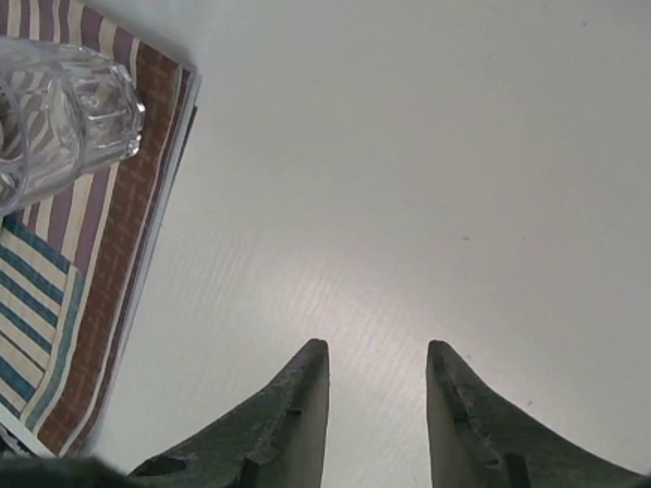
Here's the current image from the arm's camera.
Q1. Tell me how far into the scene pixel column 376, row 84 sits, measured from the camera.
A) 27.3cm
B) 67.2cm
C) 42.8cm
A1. A

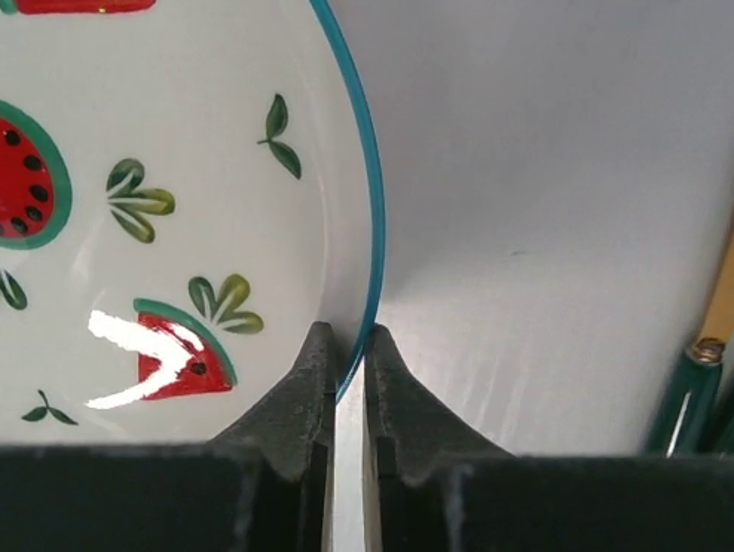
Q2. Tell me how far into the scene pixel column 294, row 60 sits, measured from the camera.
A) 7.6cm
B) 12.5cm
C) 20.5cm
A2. B

